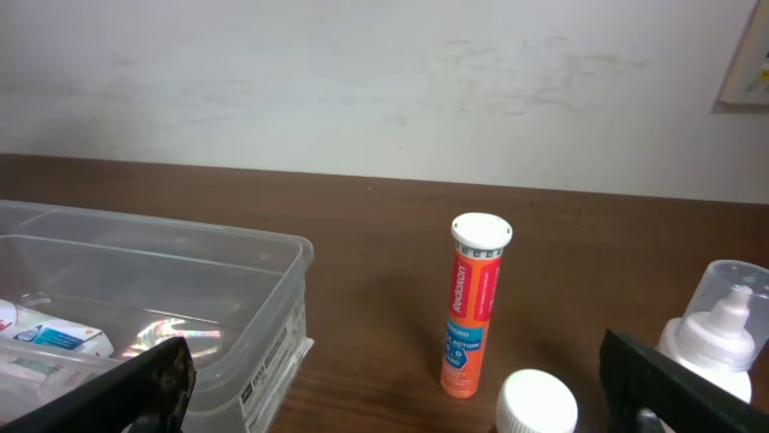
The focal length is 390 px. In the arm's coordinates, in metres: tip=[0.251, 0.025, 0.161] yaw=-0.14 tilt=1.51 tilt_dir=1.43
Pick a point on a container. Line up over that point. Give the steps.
Container: at (482, 232)
Going straight down, the gripper lands: below the picture
Offset right in the picture ≈ 0.057 m
Offset up in the picture ≈ 0.122 m
Picture right, in the arm's axes = (cos(yaw), sin(yaw)) = (cos(-0.14), sin(-0.14)) = (0.990, -0.140)
Picture up, in the arm's axes = (-sin(yaw), cos(yaw)) = (0.140, 0.990)
Move = offset right * picture right + offset up * picture up = 0.057 * (0.990, -0.140) + 0.122 * (0.140, 0.990) = (0.074, 0.113) m
Goal = tip + move = (0.251, 0.025) + (0.074, 0.113) = (0.325, 0.138) m
Distance to move = sqrt(0.074^2 + 0.113^2) = 0.135 m
Lined up before the move (within 0.02 m)? 0.135 >= 0.02, so no
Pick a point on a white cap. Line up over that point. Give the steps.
White cap: at (535, 403)
Going straight down, the gripper lands: below the picture
Offset right in the picture ≈ 0.060 m
Offset up in the picture ≈ 0.032 m
Picture right, in the arm's axes = (cos(yaw), sin(yaw)) = (cos(-0.14), sin(-0.14)) = (0.990, -0.140)
Picture up, in the arm's axes = (-sin(yaw), cos(yaw)) = (0.140, 0.990)
Move = offset right * picture right + offset up * picture up = 0.060 * (0.990, -0.140) + 0.032 * (0.140, 0.990) = (0.064, 0.023) m
Goal = tip + move = (0.251, 0.025) + (0.064, 0.023) = (0.315, 0.048) m
Distance to move = sqrt(0.064^2 + 0.023^2) = 0.068 m
Lined up before the move (within 0.02 m)? 0.068 >= 0.02, so no
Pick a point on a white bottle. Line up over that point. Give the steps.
White bottle: at (714, 338)
Going straight down, the gripper lands: below the picture
Offset right in the picture ≈ 0.156 m
Offset up in the picture ≈ 0.066 m
Picture right, in the arm's axes = (cos(yaw), sin(yaw)) = (cos(-0.14), sin(-0.14)) = (0.990, -0.140)
Picture up, in the arm's axes = (-sin(yaw), cos(yaw)) = (0.140, 0.990)
Move = offset right * picture right + offset up * picture up = 0.156 * (0.990, -0.140) + 0.066 * (0.140, 0.990) = (0.164, 0.044) m
Goal = tip + move = (0.251, 0.025) + (0.164, 0.044) = (0.415, 0.069) m
Distance to move = sqrt(0.164^2 + 0.044^2) = 0.170 m
Lined up before the move (within 0.02 m)? 0.170 >= 0.02, so no
